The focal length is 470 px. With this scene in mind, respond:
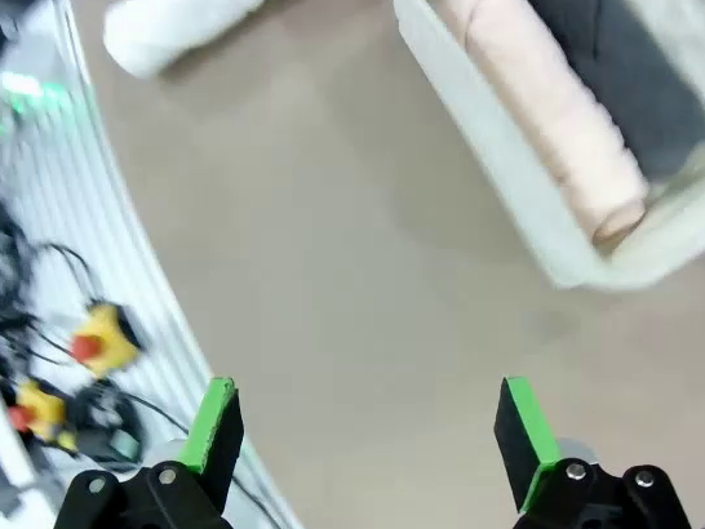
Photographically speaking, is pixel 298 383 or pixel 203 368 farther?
pixel 203 368

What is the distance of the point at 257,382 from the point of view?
0.42 meters

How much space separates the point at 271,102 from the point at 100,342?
40.2 centimetres

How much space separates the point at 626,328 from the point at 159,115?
0.48m

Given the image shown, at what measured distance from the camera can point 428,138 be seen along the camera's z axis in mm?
378

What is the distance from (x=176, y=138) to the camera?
1.423 ft

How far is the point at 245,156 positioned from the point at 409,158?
15.0cm

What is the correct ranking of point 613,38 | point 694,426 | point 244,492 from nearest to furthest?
point 613,38
point 694,426
point 244,492

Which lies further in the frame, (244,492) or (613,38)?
(244,492)

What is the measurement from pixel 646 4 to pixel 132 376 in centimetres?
77.4

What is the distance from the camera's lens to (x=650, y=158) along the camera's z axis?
27.8 cm

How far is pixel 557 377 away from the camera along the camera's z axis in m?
0.36

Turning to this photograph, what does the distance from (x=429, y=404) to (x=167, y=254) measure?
0.941 feet

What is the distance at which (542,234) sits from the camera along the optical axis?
29.2 cm

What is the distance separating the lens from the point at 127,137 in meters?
0.45

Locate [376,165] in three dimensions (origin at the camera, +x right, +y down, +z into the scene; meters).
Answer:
(0.020, -0.083, 0.389)

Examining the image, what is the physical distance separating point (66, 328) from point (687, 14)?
2.909 ft

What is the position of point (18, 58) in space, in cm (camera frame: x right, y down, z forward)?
(-55.6, -34.3, 57.7)

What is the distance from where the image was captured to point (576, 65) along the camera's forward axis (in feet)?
0.96

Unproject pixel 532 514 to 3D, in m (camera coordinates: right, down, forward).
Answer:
(0.035, 0.049, 0.077)

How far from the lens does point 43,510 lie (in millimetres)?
673

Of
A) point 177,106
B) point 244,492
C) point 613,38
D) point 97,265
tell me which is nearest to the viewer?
point 613,38

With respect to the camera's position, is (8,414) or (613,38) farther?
(8,414)
